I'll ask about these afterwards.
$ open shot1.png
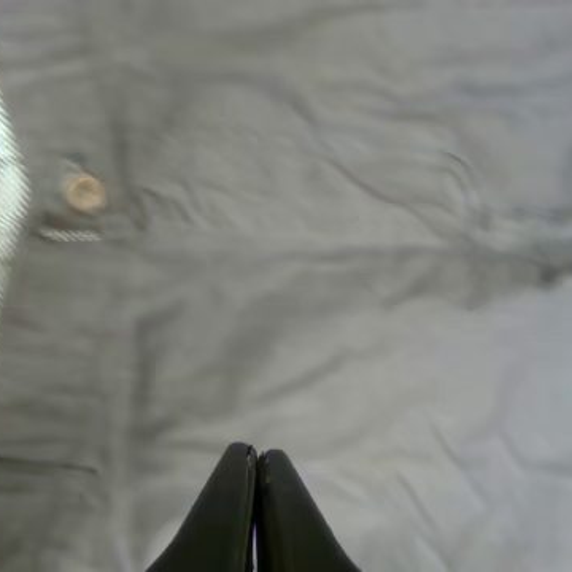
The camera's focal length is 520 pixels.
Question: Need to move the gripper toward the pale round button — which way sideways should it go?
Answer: left

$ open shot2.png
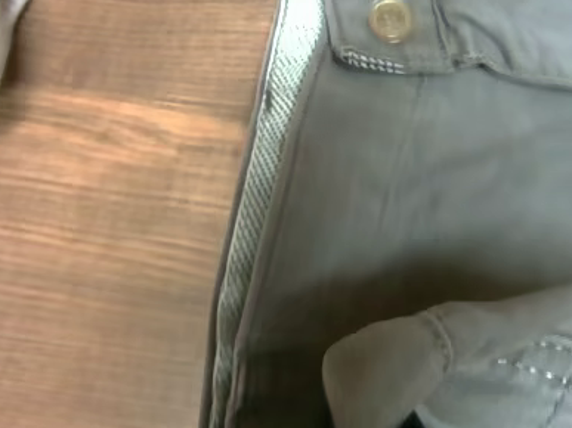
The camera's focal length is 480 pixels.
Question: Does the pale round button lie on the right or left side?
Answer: right

